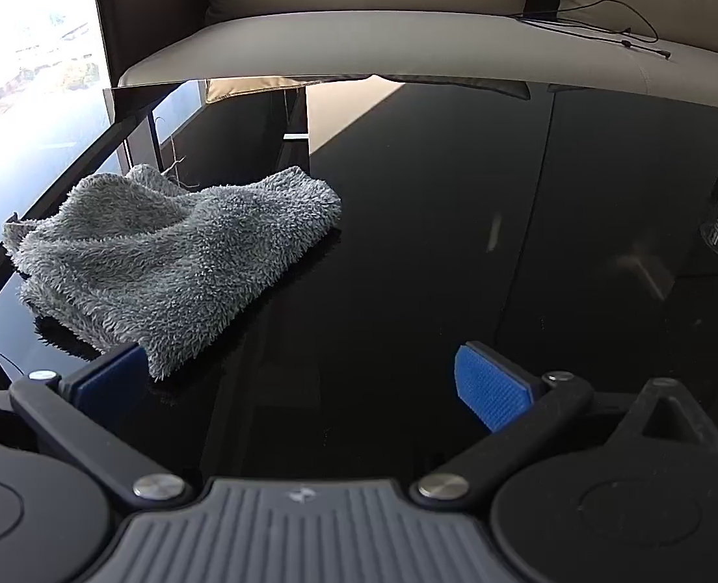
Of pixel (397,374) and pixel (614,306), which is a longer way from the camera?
pixel (614,306)
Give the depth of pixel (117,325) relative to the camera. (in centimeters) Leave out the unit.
20.2
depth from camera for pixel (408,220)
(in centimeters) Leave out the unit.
30.3
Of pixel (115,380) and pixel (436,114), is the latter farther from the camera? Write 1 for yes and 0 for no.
1
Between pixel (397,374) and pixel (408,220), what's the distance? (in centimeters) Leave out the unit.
12.3
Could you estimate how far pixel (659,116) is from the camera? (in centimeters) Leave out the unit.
47.4
